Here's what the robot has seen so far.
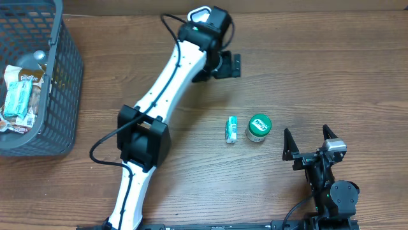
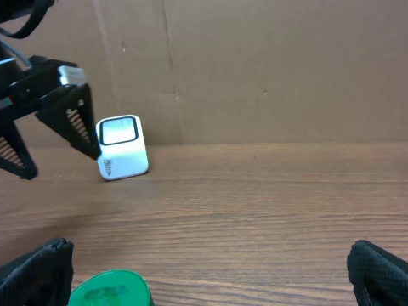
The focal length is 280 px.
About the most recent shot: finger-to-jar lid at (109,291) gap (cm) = 15.4
